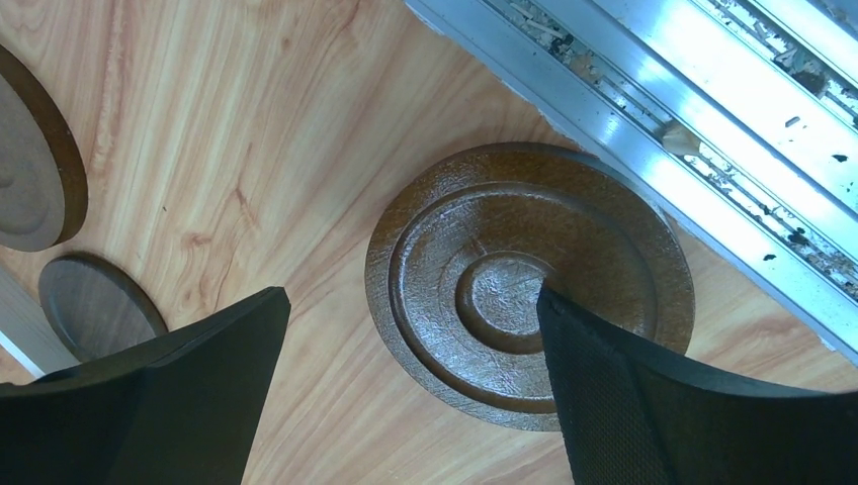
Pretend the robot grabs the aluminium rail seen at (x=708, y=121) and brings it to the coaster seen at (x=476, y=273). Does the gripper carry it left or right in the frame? left
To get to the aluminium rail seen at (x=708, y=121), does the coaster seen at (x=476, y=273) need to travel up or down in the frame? up
